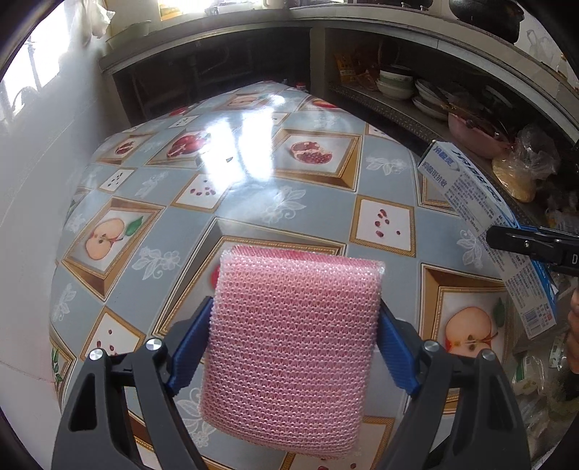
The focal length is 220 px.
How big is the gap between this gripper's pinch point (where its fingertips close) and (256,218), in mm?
109

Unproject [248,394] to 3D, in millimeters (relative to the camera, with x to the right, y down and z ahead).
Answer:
(-18, 65, 78)

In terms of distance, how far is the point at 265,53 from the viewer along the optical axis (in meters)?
0.995

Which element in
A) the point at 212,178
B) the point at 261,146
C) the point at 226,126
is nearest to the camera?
the point at 212,178

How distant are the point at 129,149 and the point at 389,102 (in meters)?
0.895

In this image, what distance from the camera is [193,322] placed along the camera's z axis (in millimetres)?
85

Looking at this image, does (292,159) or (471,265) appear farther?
(292,159)

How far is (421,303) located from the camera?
0.518 ft

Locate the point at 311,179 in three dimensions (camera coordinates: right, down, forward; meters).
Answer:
(0.025, -0.074, 0.248)

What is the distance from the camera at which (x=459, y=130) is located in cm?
50.1

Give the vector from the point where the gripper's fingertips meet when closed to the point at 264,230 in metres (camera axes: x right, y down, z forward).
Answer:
(-0.023, -0.047, 0.076)

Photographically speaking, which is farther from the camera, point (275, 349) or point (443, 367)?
point (275, 349)

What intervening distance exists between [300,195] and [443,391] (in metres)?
0.214

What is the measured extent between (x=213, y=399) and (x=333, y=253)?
14.6 cm

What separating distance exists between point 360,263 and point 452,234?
0.538 ft

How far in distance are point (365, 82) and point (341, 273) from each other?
108.8 centimetres

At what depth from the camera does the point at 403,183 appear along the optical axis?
9.39 inches

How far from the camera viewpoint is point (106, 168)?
0.313 metres

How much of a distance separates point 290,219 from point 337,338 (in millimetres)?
142

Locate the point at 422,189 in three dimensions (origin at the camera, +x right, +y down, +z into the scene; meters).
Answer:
(0.162, -0.066, 0.232)

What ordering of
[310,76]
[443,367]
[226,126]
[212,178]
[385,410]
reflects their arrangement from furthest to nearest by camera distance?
[310,76] → [226,126] → [212,178] → [385,410] → [443,367]

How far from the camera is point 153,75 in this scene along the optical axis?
2.877 ft

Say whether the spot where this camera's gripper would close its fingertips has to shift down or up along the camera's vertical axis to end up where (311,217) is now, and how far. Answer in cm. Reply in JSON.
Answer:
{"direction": "up", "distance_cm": 6.0}

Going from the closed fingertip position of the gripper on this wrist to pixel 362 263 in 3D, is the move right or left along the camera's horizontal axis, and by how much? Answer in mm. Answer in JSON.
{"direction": "right", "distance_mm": 37}

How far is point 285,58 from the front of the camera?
1072 millimetres

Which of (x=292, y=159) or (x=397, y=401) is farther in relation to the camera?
(x=292, y=159)

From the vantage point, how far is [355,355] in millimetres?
86
